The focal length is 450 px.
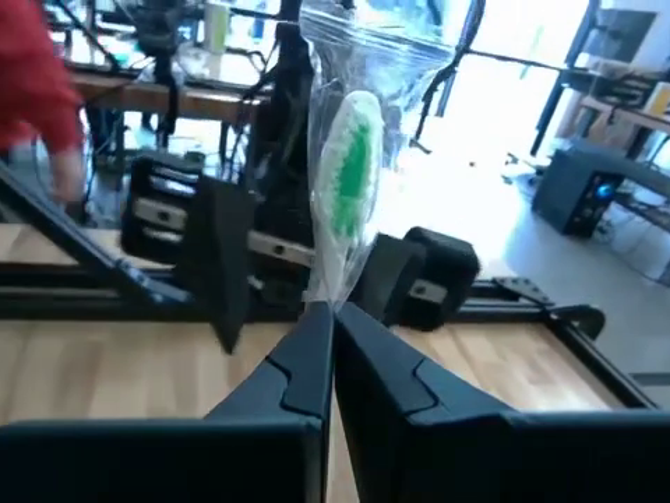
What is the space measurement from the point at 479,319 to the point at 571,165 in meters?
3.021

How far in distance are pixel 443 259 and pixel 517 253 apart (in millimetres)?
2724

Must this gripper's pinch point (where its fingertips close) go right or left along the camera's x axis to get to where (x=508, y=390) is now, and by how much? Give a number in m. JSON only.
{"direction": "right", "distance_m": 0.180}

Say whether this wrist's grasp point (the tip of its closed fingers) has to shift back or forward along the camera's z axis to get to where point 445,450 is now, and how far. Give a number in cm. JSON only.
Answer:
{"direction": "back", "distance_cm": 6.1}

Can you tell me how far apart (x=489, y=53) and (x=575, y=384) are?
14.553ft

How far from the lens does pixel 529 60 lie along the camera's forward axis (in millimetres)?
4149

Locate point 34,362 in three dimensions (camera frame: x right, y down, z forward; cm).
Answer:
(-26.4, 9.8, 37.6)

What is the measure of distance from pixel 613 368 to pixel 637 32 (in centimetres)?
389.8

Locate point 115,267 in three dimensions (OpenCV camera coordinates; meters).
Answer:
(-0.211, 0.015, 0.417)

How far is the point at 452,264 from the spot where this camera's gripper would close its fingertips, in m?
0.150

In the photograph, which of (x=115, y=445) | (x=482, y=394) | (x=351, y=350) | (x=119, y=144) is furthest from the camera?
(x=119, y=144)

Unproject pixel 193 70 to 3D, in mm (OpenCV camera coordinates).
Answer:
(-453, -578, 1406)

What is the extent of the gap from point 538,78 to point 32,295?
459.3cm

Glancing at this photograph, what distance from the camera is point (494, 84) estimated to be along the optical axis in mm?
4346

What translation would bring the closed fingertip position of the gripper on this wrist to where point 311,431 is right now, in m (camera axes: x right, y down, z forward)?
(-0.003, -0.004, -0.074)

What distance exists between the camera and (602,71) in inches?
139.72

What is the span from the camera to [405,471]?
62 mm

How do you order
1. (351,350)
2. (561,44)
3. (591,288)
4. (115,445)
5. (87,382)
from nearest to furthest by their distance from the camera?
1. (115,445)
2. (351,350)
3. (87,382)
4. (591,288)
5. (561,44)

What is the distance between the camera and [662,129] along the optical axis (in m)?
2.927

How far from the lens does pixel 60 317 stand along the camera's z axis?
16.64 inches

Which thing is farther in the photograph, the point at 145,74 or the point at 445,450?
the point at 145,74

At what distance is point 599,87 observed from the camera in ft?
11.435

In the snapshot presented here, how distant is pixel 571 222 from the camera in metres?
3.148

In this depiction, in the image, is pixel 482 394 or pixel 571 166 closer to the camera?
pixel 482 394

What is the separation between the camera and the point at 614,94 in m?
3.415

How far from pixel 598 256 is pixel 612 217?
0.472 m

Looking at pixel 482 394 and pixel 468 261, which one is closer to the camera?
pixel 482 394
